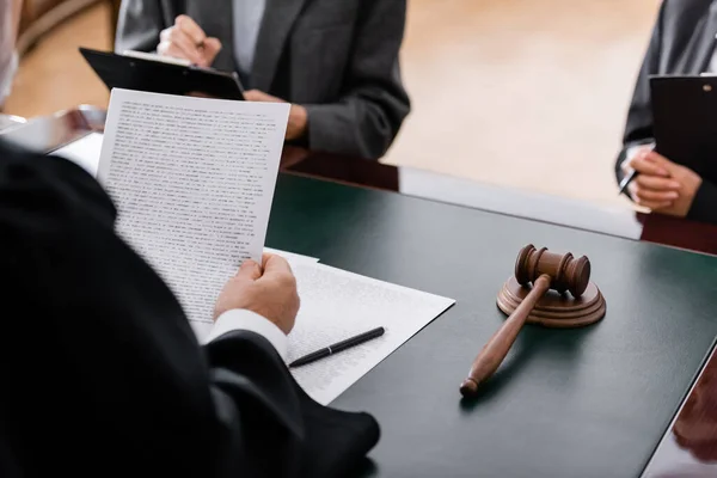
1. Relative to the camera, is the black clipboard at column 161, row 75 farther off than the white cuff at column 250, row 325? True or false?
true
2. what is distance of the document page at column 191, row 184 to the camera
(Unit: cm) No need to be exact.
The depth is 195 cm.
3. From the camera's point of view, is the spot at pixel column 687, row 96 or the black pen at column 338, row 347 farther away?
The spot at pixel column 687, row 96 is the more distant one.
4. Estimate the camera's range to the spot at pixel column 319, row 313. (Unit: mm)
2003 mm.
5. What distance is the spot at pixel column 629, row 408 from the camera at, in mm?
The camera is 1822 mm from the spot at pixel column 629, row 408.
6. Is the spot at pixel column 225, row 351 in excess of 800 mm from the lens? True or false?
true
